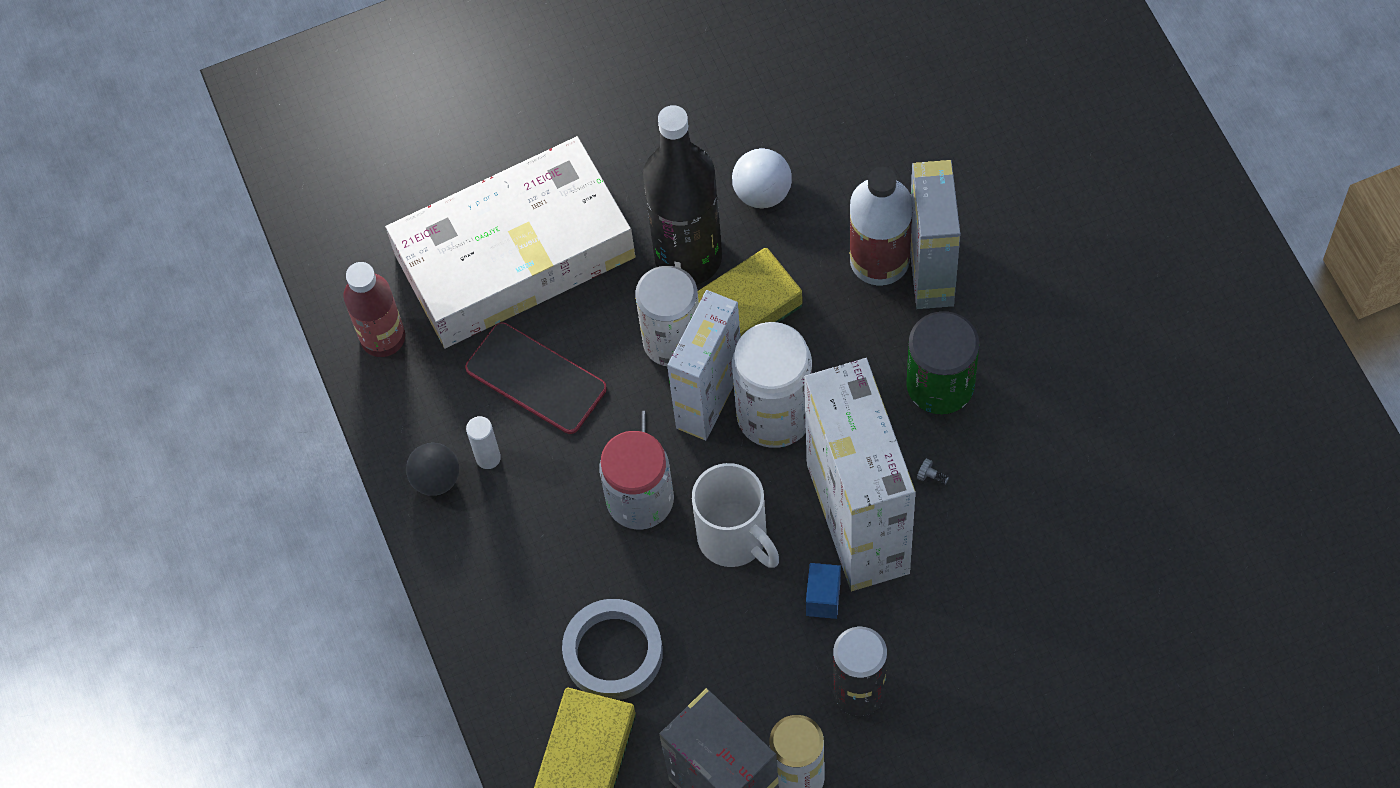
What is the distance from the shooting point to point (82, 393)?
3796mm

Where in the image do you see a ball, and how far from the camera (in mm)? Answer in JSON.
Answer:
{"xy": [432, 469], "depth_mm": 2777}

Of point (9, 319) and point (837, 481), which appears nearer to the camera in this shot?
point (837, 481)

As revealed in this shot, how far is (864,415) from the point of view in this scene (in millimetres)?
2588

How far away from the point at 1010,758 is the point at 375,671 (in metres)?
1.200

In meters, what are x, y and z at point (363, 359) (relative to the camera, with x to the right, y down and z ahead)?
(-0.372, -0.038, 2.895)

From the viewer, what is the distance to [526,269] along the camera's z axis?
9.364 feet

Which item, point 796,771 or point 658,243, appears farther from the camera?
point 658,243

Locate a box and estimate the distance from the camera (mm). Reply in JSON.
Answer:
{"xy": [859, 474], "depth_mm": 2562}

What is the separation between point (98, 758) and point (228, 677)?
0.204m

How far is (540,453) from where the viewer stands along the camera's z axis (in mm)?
2838

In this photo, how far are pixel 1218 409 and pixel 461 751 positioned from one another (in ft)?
4.043

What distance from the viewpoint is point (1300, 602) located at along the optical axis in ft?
8.942

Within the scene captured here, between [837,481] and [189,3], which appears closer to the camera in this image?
[837,481]

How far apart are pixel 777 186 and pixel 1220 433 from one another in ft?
1.813

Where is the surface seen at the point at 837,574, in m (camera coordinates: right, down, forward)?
(0.143, 0.187, 2.715)

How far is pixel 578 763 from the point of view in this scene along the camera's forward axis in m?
2.659

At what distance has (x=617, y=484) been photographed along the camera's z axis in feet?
8.853

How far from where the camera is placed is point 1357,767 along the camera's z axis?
265.0 centimetres
